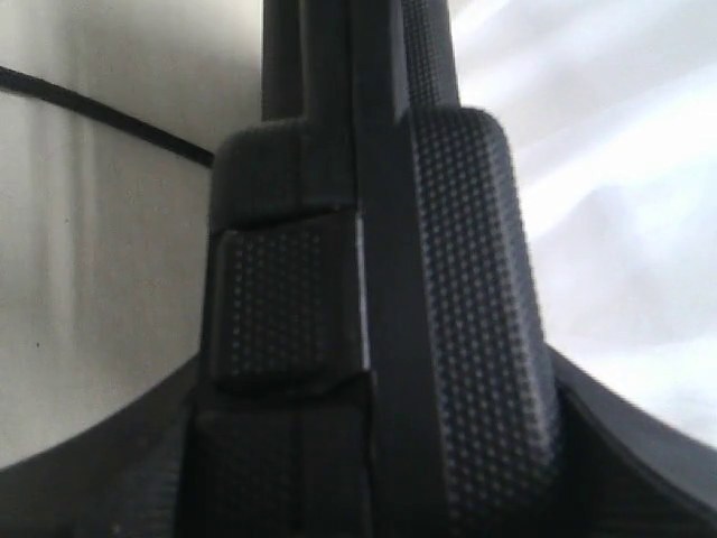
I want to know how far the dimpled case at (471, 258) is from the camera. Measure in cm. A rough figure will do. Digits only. 8
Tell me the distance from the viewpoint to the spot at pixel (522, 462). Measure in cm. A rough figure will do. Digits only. 7
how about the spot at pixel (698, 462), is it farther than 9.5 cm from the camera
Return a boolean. false
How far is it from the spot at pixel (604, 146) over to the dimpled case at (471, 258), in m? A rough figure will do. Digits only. 0.38
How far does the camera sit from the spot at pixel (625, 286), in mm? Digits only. 413
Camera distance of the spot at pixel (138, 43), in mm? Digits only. 249
